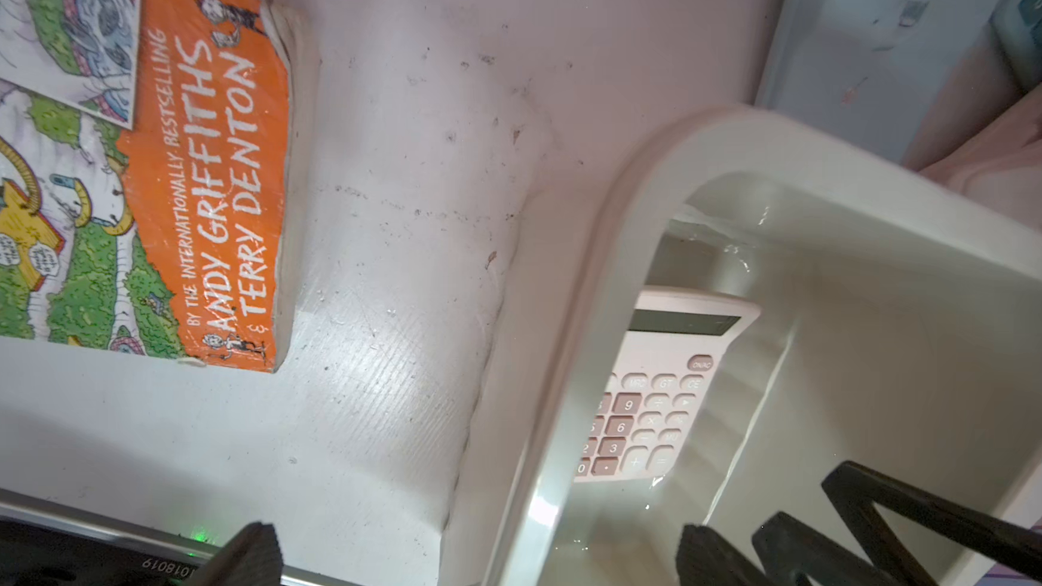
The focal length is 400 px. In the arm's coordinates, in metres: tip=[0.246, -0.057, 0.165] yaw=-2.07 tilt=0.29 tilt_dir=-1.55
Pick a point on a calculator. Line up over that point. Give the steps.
Calculator: at (686, 324)
Going straight down, the gripper lands at: (434, 327)
Offset right in the picture ~ 0.143 m
Offset up in the picture ~ 0.001 m
Picture right, in the arm's axes = (cos(yaw), sin(yaw)) = (cos(-2.07), sin(-2.07)) = (-0.479, -0.878)
Picture up, in the arm's axes = (-sin(yaw), cos(yaw)) = (0.878, -0.479)
Move = offset right * picture right + offset up * picture up = 0.143 * (-0.479, -0.878) + 0.001 * (0.878, -0.479) = (-0.068, -0.126) m
Goal = tip + move = (0.246, -0.057) + (-0.068, -0.126) = (0.178, -0.183) m
Distance to move = sqrt((-0.068)**2 + (-0.126)**2) = 0.143 m
Lined up before the move (within 0.02 m)? 0.143 >= 0.02, so no
